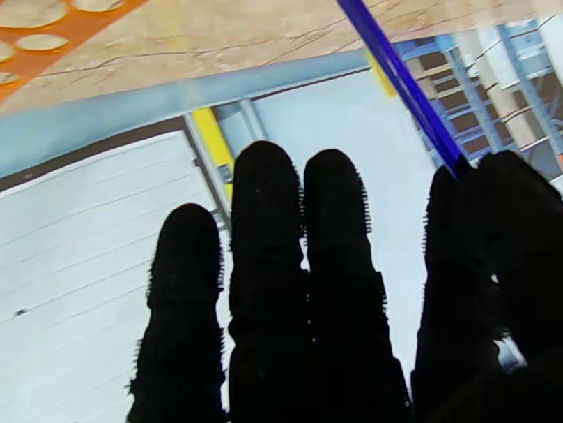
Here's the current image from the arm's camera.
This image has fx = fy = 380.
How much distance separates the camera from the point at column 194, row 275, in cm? Around 10.5 centimeters.
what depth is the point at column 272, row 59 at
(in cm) 39.3 centimeters or so.
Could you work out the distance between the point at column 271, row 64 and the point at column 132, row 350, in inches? Around 11.9 inches, point to point.
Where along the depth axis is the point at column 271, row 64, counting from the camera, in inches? Close to 15.9 inches.
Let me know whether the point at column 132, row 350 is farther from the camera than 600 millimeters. no
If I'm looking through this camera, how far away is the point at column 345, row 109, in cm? The point at column 345, row 109 sits about 42.6 centimeters away.
